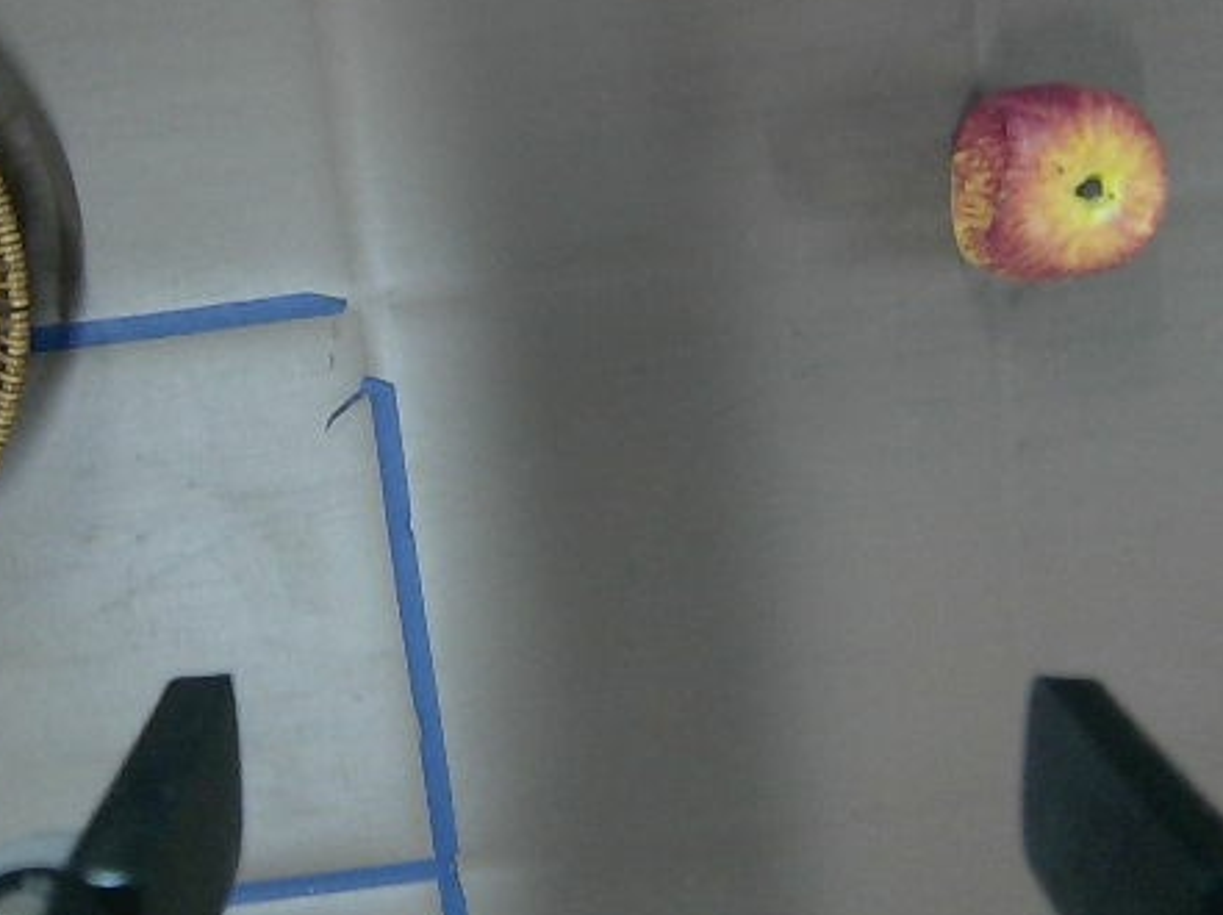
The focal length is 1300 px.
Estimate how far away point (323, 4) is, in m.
0.467
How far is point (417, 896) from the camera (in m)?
0.522
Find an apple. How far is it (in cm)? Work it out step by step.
Position in the image: (1060, 173)
Edge pixels: (952, 183), (1166, 183)
Apparent size = 1166 - 952 = 214 px
True size: about 6.8 cm
Distance = focal length * true size / apparent size = 1300 * 6.8 / 214 = 41.3 cm
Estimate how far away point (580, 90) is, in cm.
47.4
